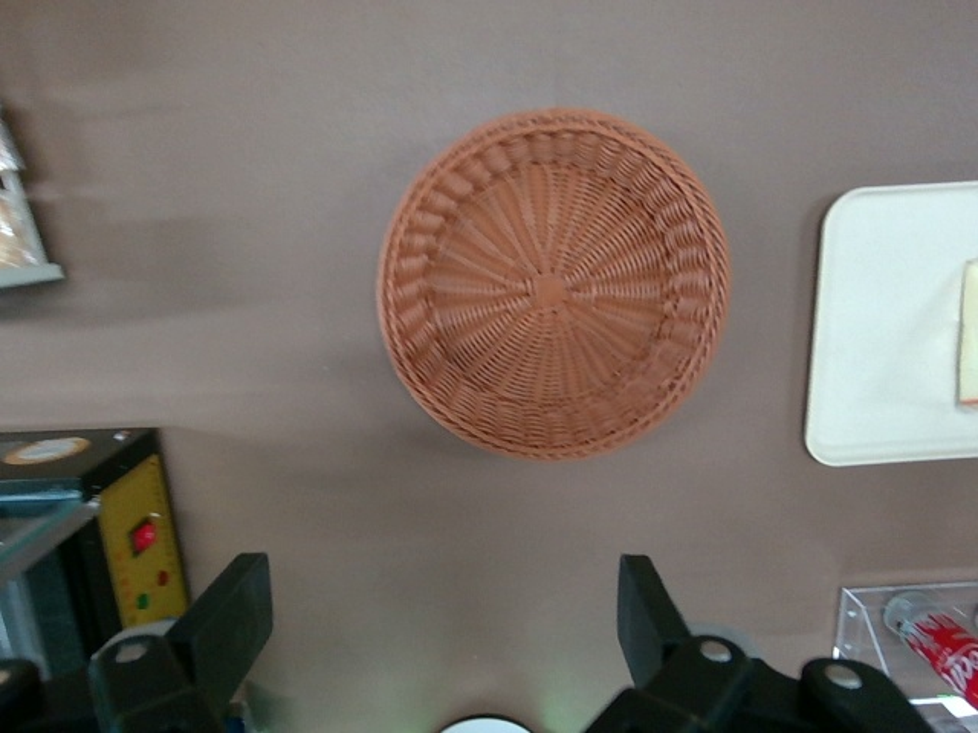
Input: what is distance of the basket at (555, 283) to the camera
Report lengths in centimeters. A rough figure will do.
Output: Around 54cm.
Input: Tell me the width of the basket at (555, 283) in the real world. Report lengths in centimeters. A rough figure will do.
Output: 29cm wide.
